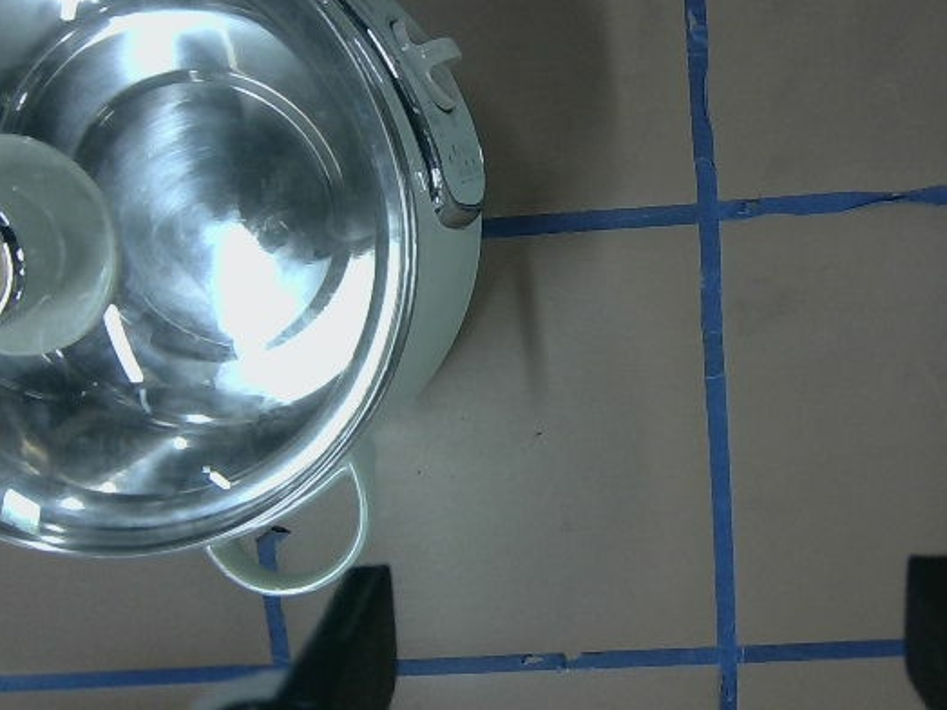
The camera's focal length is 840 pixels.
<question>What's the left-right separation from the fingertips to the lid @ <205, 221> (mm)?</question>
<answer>Left by 181 mm.</answer>
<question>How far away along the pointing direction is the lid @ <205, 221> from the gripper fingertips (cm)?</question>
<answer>22.5 cm.</answer>
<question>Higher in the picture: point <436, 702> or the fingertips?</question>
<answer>The fingertips.</answer>
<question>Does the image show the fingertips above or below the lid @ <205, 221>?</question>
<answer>Below.</answer>
